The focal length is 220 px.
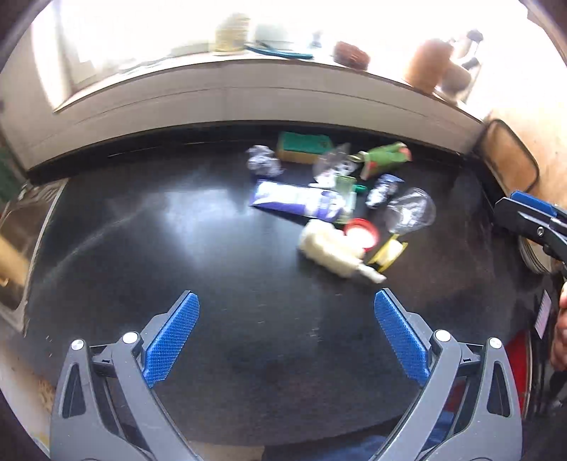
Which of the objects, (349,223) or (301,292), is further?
(349,223)

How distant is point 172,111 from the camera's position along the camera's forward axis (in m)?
0.339

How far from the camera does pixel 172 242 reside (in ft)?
0.929

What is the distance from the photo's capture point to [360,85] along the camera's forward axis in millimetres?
330

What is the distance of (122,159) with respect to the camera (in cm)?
36.8

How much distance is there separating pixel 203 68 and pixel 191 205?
24.2cm

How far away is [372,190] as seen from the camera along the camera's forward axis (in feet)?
1.229

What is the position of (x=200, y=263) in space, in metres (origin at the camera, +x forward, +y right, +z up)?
(0.272, -0.111, -0.044)

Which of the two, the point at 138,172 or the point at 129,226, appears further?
the point at 138,172

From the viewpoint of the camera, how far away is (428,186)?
40.9 centimetres

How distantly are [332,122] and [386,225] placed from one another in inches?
9.34

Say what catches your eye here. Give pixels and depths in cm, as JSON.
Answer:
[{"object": "glossy black countertop", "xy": [141, 231], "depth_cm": 28.6}]

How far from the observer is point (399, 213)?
1.020 ft

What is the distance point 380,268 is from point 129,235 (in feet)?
1.255

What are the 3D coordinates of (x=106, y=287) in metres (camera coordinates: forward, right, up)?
(0.231, -0.260, -0.084)

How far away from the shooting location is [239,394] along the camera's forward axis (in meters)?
0.193

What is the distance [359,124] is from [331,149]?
11.5 cm

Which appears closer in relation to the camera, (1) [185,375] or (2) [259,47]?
(1) [185,375]
